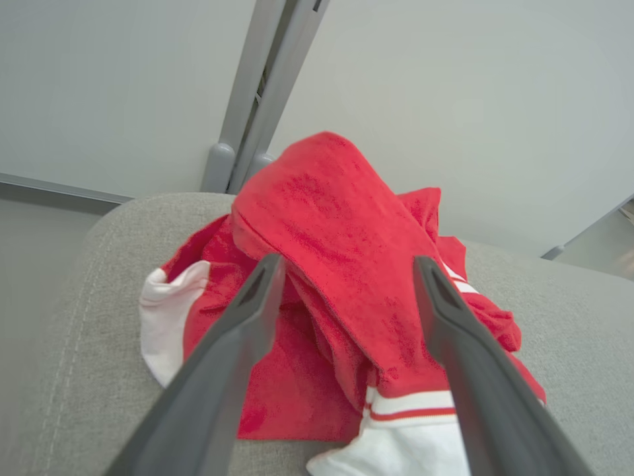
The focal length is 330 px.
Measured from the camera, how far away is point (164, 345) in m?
0.163

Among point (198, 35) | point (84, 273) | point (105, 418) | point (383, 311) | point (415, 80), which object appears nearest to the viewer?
point (383, 311)

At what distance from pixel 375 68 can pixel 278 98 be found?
154 mm

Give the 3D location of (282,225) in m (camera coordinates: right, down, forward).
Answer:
(-0.015, -0.006, 0.143)

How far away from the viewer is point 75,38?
16.60 inches

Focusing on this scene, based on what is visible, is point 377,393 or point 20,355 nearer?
point 377,393

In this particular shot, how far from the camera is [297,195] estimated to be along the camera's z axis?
148 mm

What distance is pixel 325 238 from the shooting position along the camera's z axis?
0.464 ft

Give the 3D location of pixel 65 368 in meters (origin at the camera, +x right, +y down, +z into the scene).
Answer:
(-0.145, 0.075, 0.184)

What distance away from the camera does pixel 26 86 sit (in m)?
0.448

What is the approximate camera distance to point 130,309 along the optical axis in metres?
0.207

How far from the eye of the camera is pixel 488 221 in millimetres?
798

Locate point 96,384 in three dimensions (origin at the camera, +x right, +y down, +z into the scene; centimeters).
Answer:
(-12.1, 8.0, 17.5)

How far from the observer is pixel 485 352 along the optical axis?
68mm

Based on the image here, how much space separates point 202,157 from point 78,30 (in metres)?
0.215

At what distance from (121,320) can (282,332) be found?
0.107 m

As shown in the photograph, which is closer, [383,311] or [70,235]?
[383,311]

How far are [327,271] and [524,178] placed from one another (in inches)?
29.78

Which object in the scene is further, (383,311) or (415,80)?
(415,80)

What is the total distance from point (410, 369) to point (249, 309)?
87 millimetres

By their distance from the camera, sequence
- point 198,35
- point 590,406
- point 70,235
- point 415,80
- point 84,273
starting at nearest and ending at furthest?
point 84,273 → point 590,406 → point 198,35 → point 415,80 → point 70,235

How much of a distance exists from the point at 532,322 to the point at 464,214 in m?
0.480

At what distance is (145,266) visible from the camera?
232 millimetres
